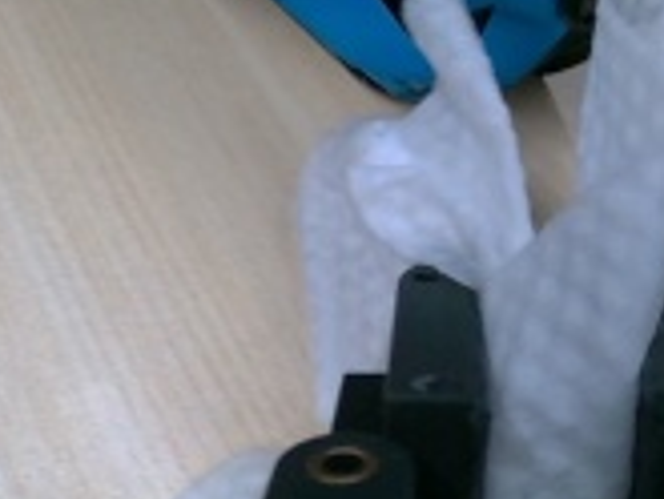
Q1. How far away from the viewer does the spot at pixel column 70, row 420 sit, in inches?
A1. 4.8

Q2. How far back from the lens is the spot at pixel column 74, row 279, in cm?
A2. 13.3

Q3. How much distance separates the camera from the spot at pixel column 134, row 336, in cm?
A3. 12.8

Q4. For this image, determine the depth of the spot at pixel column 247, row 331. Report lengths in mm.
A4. 126

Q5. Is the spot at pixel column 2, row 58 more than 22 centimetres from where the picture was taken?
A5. no

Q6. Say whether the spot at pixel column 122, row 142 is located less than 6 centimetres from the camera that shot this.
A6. no

